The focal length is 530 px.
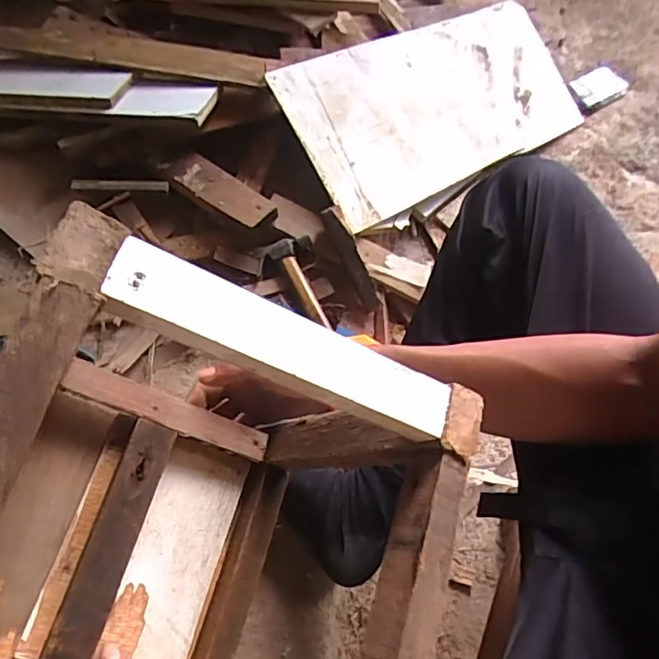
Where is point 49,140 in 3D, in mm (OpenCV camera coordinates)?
(-434, -284, 809)

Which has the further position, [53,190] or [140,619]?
[53,190]

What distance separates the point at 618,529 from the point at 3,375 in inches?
16.16

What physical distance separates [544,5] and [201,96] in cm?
80.3

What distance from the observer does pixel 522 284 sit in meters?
0.545

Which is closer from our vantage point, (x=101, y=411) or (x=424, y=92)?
(x=101, y=411)

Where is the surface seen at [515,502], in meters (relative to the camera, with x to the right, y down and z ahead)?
(0.154, 0.150, 0.445)

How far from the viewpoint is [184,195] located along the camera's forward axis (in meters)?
0.813

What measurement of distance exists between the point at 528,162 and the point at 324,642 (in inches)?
23.04

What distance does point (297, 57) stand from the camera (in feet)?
2.850

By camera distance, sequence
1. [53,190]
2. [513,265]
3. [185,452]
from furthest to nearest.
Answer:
[53,190] > [513,265] > [185,452]

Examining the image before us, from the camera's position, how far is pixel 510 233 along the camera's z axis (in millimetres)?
547

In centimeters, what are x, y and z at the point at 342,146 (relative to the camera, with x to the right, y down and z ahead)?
(1.4, -27.3, 84.4)

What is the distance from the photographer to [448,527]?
24.5 cm

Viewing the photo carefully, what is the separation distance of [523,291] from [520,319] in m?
0.028

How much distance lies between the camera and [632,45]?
1190 millimetres

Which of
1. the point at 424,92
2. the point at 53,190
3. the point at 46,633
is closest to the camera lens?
the point at 46,633

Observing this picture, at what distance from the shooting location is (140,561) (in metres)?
0.381

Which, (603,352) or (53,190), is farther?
(53,190)

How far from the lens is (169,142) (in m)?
0.821

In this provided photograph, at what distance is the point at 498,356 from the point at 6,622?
1.373 feet

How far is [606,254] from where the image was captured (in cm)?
52.9

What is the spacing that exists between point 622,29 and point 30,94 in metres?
1.161
